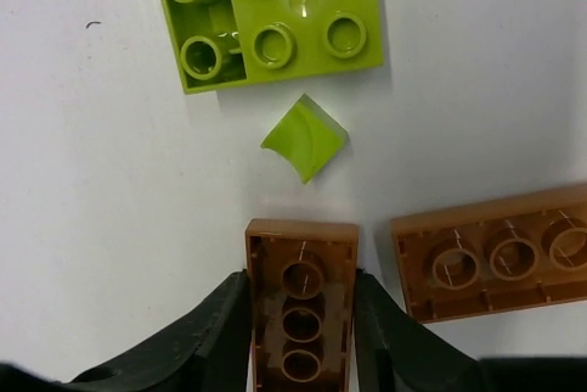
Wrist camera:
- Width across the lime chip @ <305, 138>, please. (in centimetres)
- 1.6cm
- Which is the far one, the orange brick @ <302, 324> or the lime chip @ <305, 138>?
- the orange brick
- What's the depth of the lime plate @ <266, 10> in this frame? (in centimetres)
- 10.3cm
